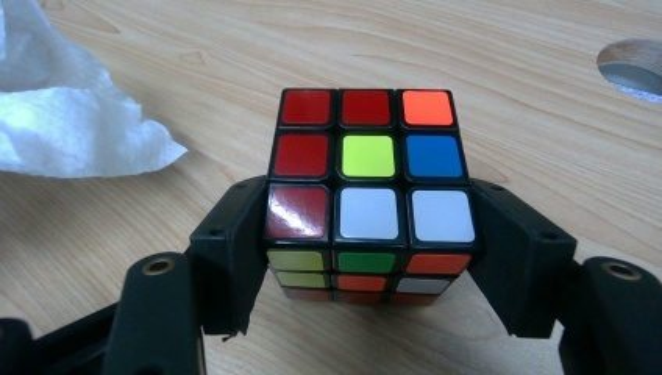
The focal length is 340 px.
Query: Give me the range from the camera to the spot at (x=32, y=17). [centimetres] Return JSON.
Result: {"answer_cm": 13.3}
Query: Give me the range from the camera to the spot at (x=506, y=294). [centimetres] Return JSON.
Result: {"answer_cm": 7.1}
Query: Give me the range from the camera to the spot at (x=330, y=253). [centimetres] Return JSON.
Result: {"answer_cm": 7.8}
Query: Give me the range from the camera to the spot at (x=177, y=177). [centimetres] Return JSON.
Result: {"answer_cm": 17.2}
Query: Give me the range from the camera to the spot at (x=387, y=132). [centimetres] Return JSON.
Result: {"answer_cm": 8.9}
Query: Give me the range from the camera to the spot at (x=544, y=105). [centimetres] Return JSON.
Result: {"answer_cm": 17.3}
